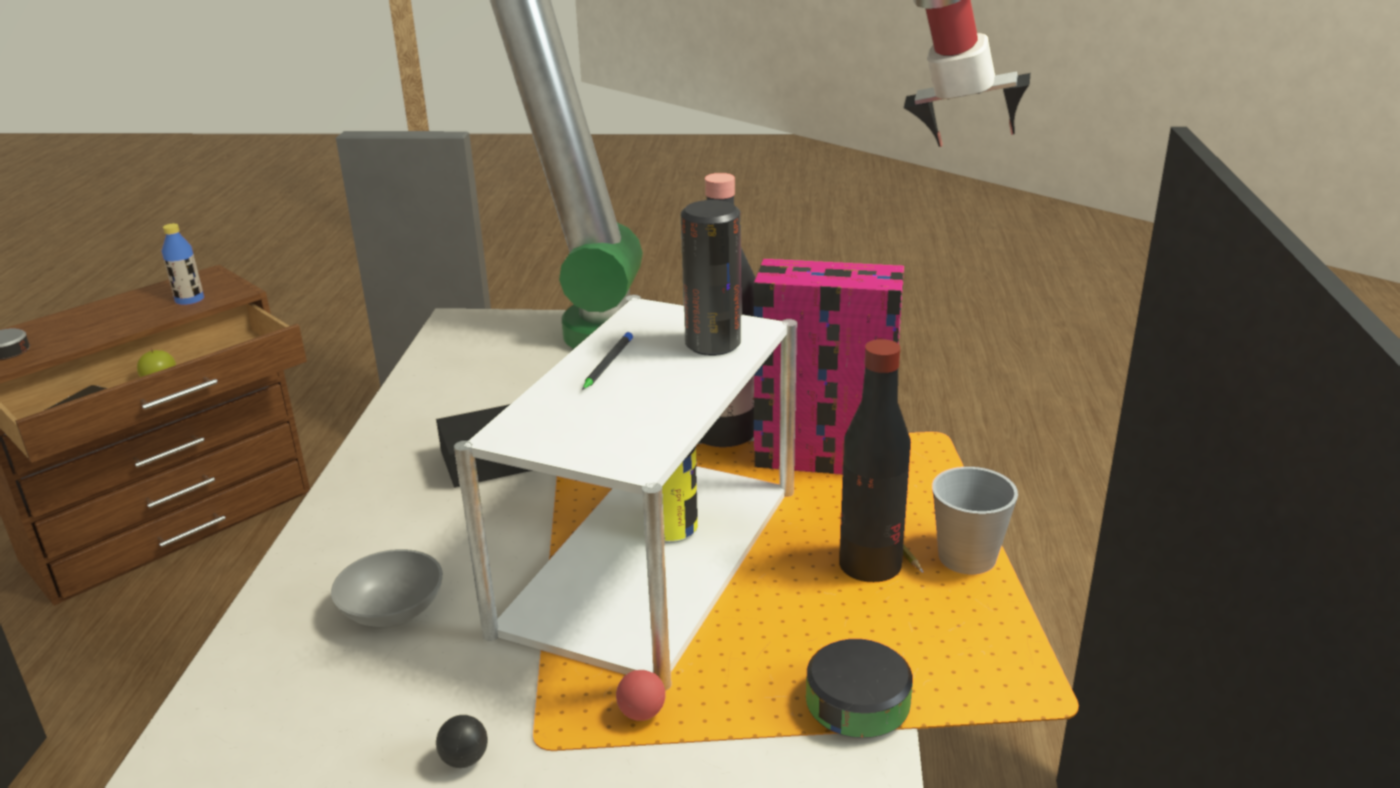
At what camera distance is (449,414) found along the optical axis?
137.8 centimetres

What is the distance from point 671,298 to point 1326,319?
292.0 centimetres

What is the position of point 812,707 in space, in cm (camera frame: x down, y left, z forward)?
(25.0, -9.0, 91.8)

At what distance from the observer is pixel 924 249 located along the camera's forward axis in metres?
4.17

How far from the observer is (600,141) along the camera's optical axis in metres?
5.45

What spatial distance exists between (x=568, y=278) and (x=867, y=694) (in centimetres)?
74.7

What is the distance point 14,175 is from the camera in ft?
17.09

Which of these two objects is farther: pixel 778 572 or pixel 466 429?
pixel 466 429

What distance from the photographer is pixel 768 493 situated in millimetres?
1194

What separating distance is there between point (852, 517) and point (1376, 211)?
3507 mm

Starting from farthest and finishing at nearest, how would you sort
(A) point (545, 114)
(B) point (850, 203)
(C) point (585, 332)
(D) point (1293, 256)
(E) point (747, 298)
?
(B) point (850, 203), (C) point (585, 332), (A) point (545, 114), (E) point (747, 298), (D) point (1293, 256)

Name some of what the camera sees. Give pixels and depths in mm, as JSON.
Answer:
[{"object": "box", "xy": [823, 352], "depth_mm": 1171}, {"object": "pen", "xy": [607, 360], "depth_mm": 1037}]

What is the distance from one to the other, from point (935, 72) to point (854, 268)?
276 millimetres

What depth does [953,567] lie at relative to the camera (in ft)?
3.56

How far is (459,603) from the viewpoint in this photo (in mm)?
1067

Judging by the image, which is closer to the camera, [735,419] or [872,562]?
[872,562]

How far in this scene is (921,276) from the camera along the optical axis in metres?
3.95

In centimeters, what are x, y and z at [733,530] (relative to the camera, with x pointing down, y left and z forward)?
(13.5, -3.3, 113.8)
